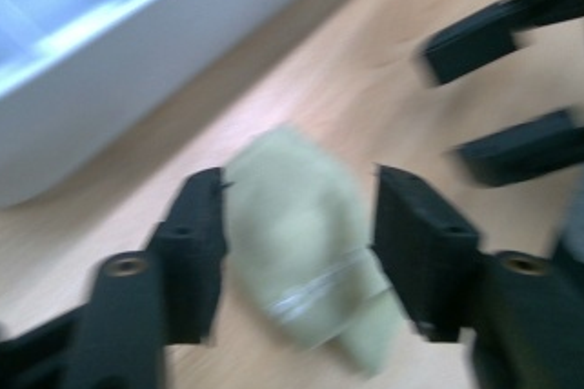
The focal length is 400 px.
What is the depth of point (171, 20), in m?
0.138
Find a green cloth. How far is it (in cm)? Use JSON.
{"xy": [301, 260], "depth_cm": 15.5}
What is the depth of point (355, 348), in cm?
16.6
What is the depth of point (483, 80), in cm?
24.4
